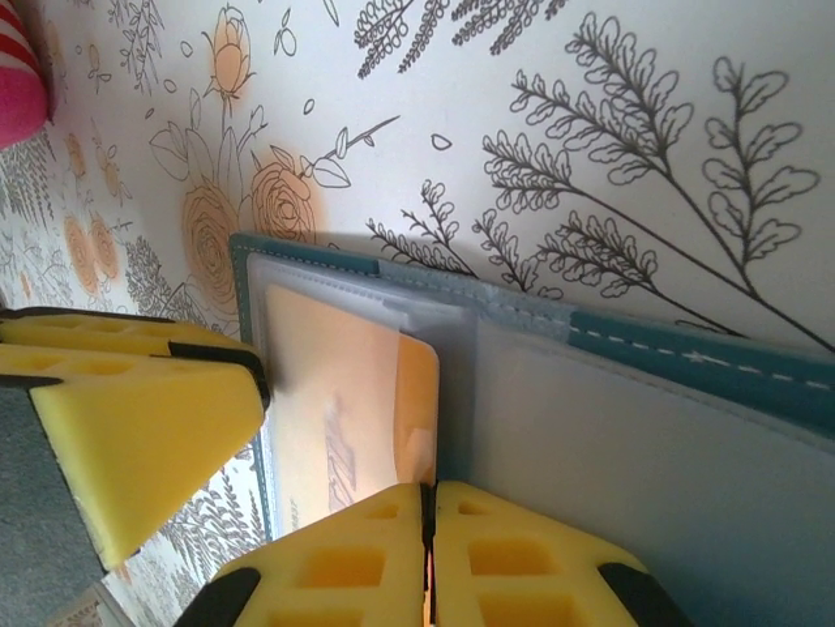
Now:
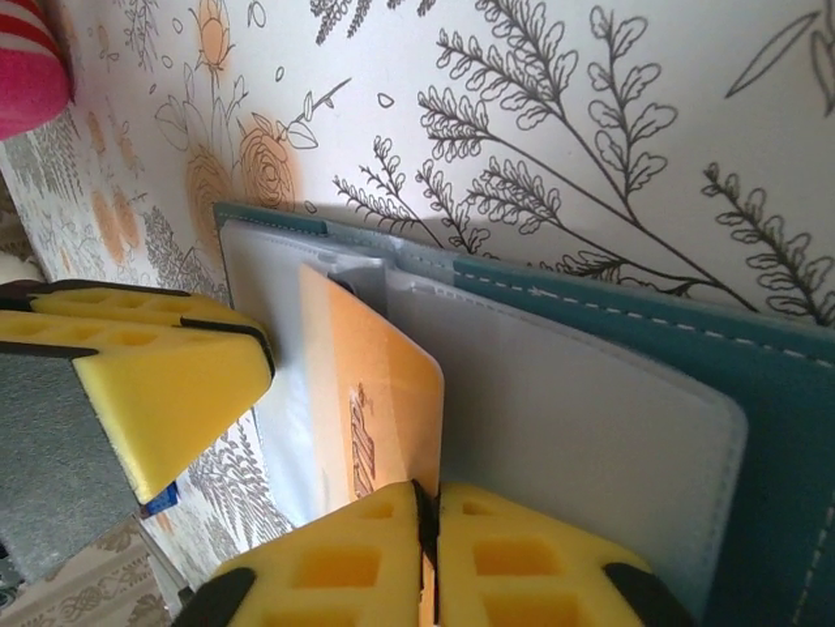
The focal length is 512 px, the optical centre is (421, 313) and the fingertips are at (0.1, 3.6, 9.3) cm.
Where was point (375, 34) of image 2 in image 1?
[433, 71]
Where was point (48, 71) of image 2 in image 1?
[27, 88]
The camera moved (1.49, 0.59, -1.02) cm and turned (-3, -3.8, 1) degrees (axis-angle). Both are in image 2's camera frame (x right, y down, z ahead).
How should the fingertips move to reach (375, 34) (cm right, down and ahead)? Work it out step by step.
Match in image 1: (433, 71)
Lens distortion: small
Without the rotation = (433, 71) rotated by (3, 3.8, -1) degrees = (463, 36)
Shift in x = 463 - 375 = 88 px
Pixels from centre = 463 - 421 = 42 px
Depth = (focal length * move right - pixels from centre * move ahead) / shift = (512 * 1.49 - 42 * (-1.02)) / 88 = (762.88 - (-42.84)) / 88 = 805.72 / 88 = 9.2 cm
Right of the camera = (x - centre x) * depth / focal length = (375 - 421) * 9.2 / 512 = -0.8 cm
Down from the camera = (y - centre y) * depth / focal length = (34 - 313) * 9.2 / 512 = -5.0 cm
From the fingertips = (right, down, depth) - fingertips = (-0.8, -5.0, 9.2) - (0.1, 3.6, 9.3) = (-0.9, -8.6, -0.1) cm
Between the fingers? no
